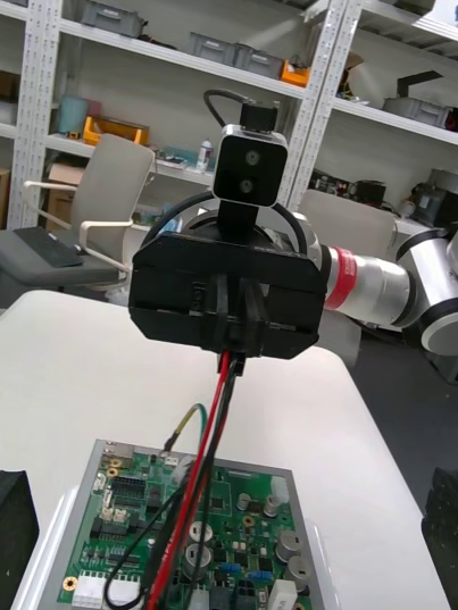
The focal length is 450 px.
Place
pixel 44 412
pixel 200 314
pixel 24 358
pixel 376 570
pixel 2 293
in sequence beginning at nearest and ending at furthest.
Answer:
pixel 200 314 < pixel 376 570 < pixel 44 412 < pixel 24 358 < pixel 2 293

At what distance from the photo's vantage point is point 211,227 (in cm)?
31.3

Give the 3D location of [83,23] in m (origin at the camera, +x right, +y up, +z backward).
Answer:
(-0.786, 1.523, -2.335)

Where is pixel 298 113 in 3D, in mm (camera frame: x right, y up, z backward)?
(402, 1119, -2527)

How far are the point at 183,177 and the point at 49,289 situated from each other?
1165mm

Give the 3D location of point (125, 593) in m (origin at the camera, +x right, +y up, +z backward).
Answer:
(-0.067, -0.188, -0.298)

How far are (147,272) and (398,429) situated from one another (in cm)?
213.6

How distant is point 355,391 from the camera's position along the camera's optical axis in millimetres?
951

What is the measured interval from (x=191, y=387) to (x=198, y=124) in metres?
2.473

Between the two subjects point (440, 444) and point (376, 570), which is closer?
point (376, 570)

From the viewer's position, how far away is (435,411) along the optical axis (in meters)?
2.390

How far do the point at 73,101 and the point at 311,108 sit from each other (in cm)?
141.9

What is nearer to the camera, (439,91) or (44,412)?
(44,412)

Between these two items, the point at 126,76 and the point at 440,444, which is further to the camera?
the point at 126,76

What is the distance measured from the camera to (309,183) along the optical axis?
2.903 metres

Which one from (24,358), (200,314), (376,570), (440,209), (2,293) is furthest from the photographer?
(440,209)

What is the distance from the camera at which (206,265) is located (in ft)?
0.899

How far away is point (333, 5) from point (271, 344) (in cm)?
263.6

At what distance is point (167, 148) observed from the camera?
2.904 m

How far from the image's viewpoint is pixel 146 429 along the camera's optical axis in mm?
682

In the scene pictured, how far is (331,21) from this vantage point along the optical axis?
7.616 feet

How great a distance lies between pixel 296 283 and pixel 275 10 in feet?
9.651

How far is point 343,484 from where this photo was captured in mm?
678
